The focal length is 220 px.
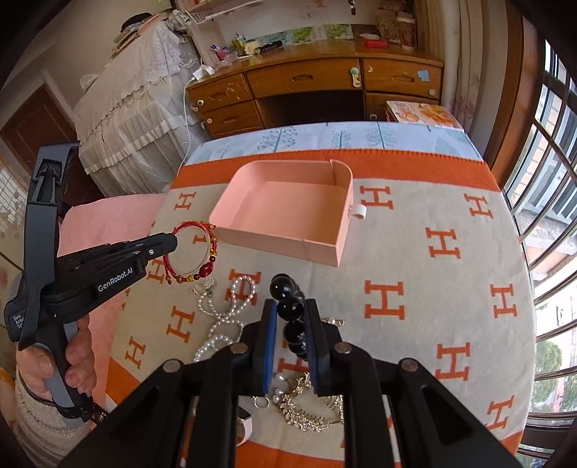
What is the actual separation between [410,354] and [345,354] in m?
0.176

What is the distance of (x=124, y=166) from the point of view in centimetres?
122.2

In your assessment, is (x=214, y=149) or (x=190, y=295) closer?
(x=190, y=295)

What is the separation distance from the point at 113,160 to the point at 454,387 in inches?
78.63

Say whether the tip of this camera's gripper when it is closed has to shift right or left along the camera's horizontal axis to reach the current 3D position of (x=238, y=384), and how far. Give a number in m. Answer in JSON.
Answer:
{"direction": "left", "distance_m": 0.019}

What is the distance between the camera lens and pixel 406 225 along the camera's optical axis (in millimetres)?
260

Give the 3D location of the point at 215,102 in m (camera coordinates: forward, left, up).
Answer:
(0.882, 0.369, 0.729)

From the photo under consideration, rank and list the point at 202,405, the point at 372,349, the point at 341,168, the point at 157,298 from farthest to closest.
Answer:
the point at 157,298, the point at 341,168, the point at 372,349, the point at 202,405

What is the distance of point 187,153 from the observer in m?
1.092

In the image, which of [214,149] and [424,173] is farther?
[214,149]

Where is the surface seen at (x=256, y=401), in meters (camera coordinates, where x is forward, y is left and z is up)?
(0.201, 0.037, -0.171)

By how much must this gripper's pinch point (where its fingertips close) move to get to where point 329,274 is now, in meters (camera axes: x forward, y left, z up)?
(0.127, -0.046, 0.005)

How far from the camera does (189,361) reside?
24.0cm

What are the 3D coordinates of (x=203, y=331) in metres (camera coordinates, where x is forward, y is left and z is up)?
(0.258, 0.111, -0.108)

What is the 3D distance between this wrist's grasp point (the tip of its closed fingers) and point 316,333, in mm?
48

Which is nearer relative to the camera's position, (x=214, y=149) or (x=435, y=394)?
(x=435, y=394)

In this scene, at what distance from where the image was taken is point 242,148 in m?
0.441

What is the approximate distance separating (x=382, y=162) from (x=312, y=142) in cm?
14.4

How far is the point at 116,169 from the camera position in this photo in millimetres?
1255

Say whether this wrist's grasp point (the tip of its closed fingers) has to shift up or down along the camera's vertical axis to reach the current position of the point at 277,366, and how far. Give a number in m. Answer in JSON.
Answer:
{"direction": "down", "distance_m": 0.093}

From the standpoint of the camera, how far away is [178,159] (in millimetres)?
1166

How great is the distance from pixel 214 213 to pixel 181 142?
104.7cm

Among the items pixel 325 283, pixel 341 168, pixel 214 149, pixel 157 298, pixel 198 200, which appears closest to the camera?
pixel 325 283

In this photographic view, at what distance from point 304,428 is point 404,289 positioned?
0.189m

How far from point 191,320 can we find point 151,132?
124.7cm

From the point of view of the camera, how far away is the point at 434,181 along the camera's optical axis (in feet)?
0.926

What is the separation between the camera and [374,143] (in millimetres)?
353
